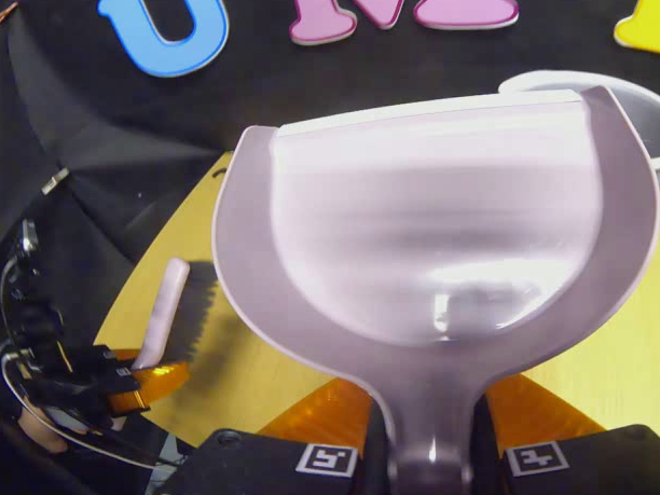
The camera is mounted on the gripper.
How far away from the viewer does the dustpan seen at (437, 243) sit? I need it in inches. Somewhere near 6.3 in.
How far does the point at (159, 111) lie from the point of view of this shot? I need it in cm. Roughly 68.8 cm from the viewpoint.
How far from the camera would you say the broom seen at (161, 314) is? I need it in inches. Depth: 16.8 in.
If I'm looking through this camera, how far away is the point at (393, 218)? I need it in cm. Roughly 17.0 cm from the viewpoint.
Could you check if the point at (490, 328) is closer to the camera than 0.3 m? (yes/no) Yes.
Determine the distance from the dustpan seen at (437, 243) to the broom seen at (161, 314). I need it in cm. Straight line: 40.6 cm.
